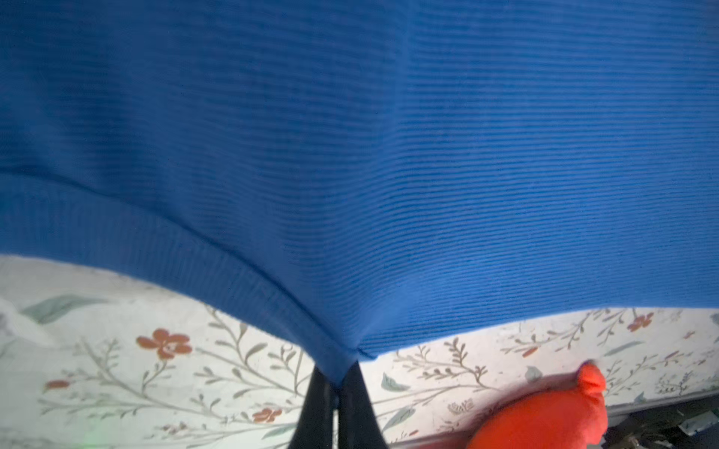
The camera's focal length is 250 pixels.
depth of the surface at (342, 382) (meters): 0.08
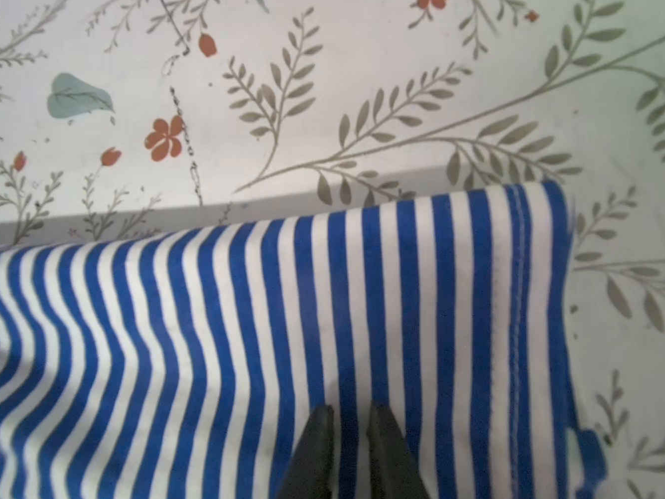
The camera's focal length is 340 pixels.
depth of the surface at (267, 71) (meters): 0.12
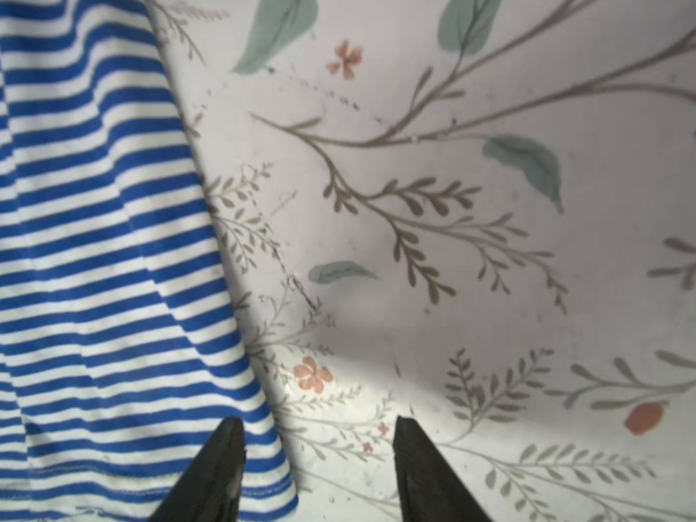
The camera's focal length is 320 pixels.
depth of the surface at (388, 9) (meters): 0.10
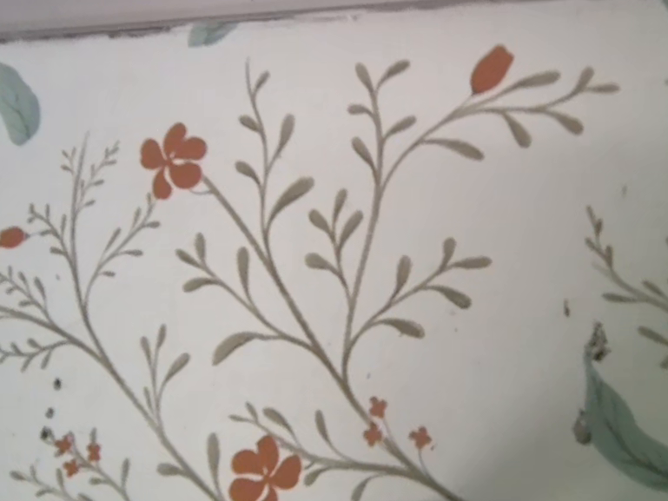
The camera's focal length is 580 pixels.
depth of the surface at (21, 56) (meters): 0.19
